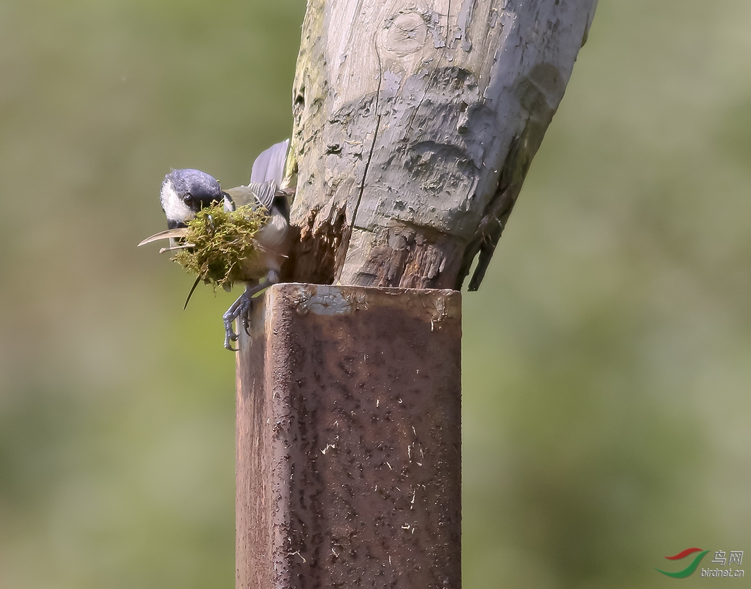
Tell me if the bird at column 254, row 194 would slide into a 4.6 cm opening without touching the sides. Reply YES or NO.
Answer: NO
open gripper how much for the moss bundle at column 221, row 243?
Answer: 3.4 cm
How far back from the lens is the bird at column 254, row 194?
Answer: 46.1 cm
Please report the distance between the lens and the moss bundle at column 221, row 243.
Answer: 41.5 cm
